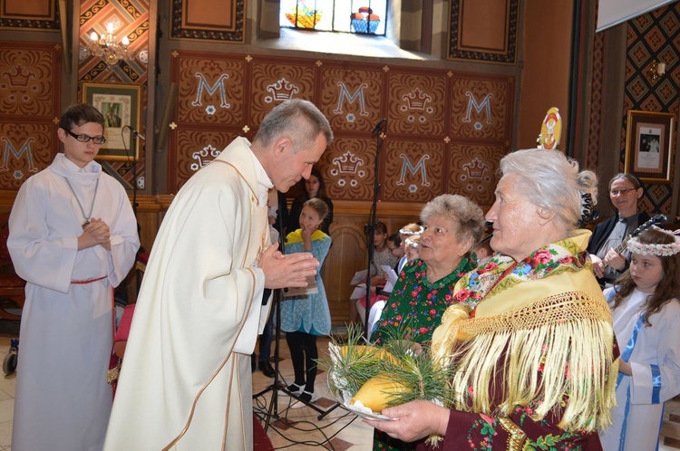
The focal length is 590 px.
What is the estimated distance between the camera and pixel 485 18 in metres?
8.02

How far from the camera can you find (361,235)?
305 inches

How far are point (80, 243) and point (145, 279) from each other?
4.62ft

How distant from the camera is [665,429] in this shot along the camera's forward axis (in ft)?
15.4

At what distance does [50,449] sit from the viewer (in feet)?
10.2

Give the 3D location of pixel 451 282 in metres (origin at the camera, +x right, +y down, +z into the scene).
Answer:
(0.53, 0.27, 2.83)

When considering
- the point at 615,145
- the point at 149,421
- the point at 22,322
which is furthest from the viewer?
the point at 615,145

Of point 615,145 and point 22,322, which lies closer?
point 22,322

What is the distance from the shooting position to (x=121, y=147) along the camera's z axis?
720 cm

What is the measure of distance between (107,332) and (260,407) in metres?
1.73

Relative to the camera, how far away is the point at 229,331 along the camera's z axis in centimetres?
202

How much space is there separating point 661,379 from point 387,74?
5.62 meters

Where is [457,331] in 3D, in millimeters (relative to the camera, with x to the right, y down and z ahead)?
(360, 324, 1824)

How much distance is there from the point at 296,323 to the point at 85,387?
1980 mm

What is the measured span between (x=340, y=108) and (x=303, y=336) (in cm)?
371

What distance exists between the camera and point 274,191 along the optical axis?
12.7 feet

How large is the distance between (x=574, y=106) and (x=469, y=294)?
18.4ft

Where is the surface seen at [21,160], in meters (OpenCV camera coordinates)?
(-3.88, -0.79, 7.24)

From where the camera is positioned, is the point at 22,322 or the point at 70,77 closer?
the point at 22,322

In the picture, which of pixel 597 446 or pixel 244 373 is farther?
pixel 244 373

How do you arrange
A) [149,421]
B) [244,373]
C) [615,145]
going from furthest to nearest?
[615,145], [244,373], [149,421]

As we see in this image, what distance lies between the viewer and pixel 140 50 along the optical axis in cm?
712

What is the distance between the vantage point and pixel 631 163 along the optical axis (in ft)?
22.4
